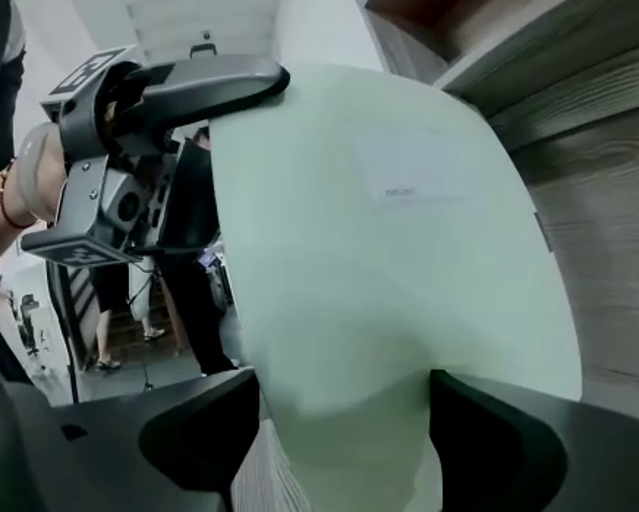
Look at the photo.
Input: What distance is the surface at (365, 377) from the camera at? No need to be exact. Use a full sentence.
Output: Relative to the camera, the surface at (365, 377) sits at a depth of 3in.
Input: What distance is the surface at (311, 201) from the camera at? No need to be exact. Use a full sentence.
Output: Relative to the camera, the surface at (311, 201) sits at a depth of 4in.
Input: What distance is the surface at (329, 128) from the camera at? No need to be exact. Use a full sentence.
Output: Relative to the camera, the surface at (329, 128) sits at a depth of 4in.
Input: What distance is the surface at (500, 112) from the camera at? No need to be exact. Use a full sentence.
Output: Relative to the camera, the surface at (500, 112) sits at a depth of 8in.
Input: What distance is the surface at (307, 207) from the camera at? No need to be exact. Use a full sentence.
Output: Relative to the camera, the surface at (307, 207) sits at a depth of 4in.
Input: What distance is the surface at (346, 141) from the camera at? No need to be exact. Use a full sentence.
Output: Relative to the camera, the surface at (346, 141) sits at a depth of 4in.
